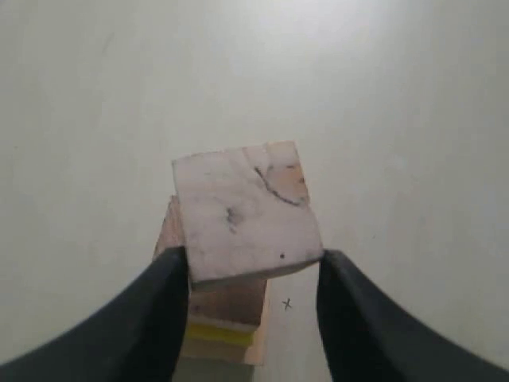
Input: For a two-finger grasp, how wide is the small wood cube @ 250,224? A rough figure will do.
Output: 4 cm
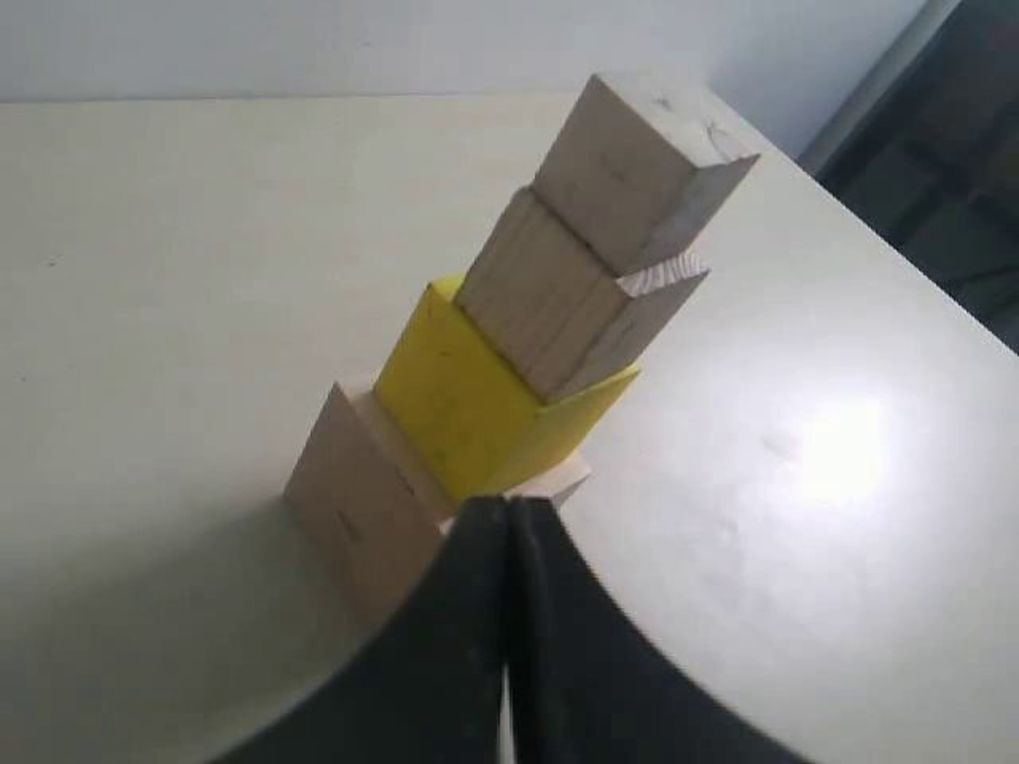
Input: For a two-finger grasp, how wide is the top cube @ 642,166? A rough figure will do.
Output: 5 cm
